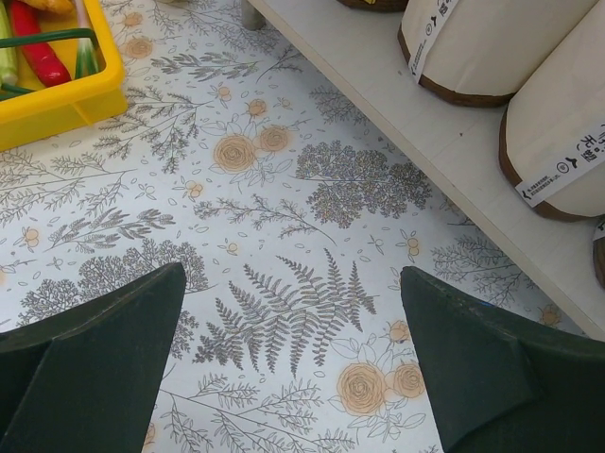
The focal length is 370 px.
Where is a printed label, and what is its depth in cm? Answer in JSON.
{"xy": [587, 153], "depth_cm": 22.3}
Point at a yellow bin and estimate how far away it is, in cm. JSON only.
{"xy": [32, 117], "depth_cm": 31.2}
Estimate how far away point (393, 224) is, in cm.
34.4
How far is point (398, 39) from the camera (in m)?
0.325
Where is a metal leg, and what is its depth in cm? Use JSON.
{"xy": [252, 21], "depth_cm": 39.0}
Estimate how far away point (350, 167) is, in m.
0.358
